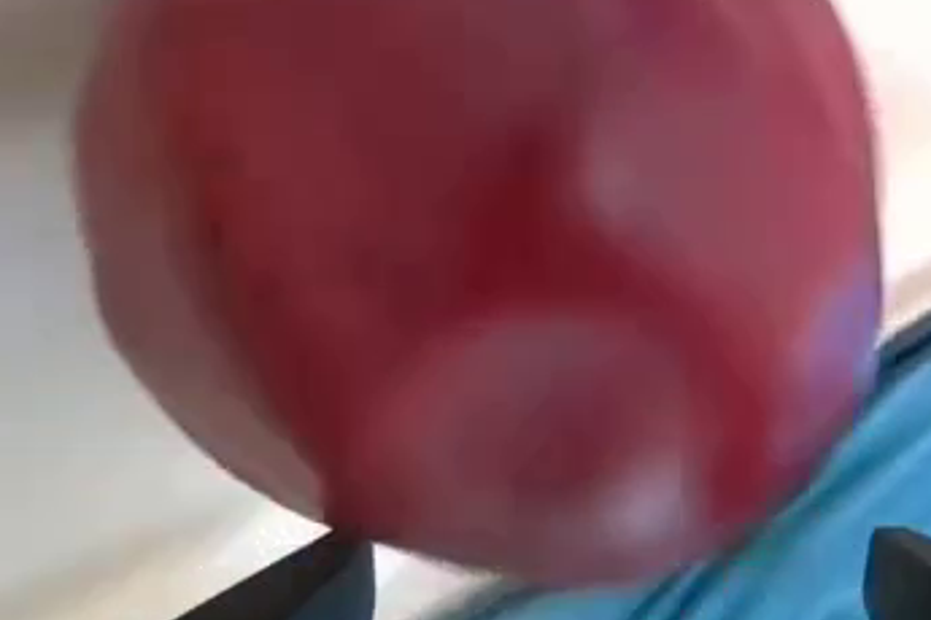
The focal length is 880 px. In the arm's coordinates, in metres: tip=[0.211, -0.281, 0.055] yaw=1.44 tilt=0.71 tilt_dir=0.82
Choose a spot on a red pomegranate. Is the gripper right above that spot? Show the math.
Red pomegranate: pixel (476, 152)
Going straight down, the gripper lands at: (392, 309)
Gap right in the image ≈ -0.015 m (measured parallel to the ground, though from here the point appears right of the landing spot)
Gap up in the image ≈ 0.056 m
Image right, in the arm's axes = (cos(yaw), sin(yaw)) = (cos(1.44), sin(1.44)) = (0.130, 0.991)
Image up, in the arm's axes = (-sin(yaw), cos(yaw)) = (-0.991, 0.130)
Move = gap right * image right + gap up * image up = -0.015 * (0.130, 0.991) + 0.056 * (-0.991, 0.130) = (-0.057, -0.008) m
Target = tip + move = (0.211, -0.281) + (-0.057, -0.008) = (0.154, -0.289) m
Distance to move = sqrt((-0.057)^2 + (-0.008)^2) = 0.058 m
Lined up (within 0.02 m)? 0.058 >= 0.02, so no
